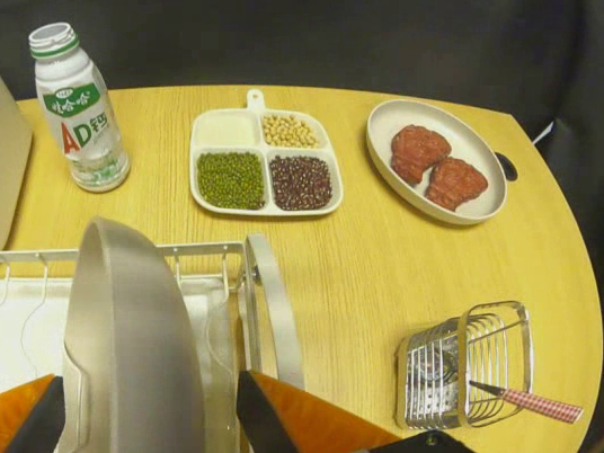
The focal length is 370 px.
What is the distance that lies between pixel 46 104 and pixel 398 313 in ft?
1.213

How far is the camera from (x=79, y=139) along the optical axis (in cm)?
26.3

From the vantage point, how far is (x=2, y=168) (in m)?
0.263

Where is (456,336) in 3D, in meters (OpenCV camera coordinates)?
(0.121, 0.085, 0.243)

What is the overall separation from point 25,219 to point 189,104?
0.884 feet

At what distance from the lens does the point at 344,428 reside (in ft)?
0.334

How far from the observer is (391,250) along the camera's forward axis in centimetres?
37.6

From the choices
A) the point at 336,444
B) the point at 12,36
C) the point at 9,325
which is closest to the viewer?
the point at 336,444

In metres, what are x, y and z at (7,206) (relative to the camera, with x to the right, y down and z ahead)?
(-0.273, -0.024, 0.267)

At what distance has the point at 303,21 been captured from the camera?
47.5 centimetres

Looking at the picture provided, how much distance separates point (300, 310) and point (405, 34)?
532mm

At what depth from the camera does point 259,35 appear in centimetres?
47.8

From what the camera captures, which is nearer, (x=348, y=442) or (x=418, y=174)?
(x=348, y=442)

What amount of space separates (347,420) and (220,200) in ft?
0.924

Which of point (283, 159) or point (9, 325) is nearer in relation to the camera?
point (9, 325)

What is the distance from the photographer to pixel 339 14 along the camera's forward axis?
0.477 m

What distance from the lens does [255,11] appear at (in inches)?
17.32

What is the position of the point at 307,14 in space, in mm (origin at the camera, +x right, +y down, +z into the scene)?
(42, -350, 464)

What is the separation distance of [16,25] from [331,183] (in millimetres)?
476

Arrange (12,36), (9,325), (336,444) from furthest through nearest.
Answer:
1. (12,36)
2. (9,325)
3. (336,444)

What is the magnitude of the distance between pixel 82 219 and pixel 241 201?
0.160 meters

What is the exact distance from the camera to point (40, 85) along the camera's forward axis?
0.696 ft

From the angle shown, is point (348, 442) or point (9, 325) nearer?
point (348, 442)
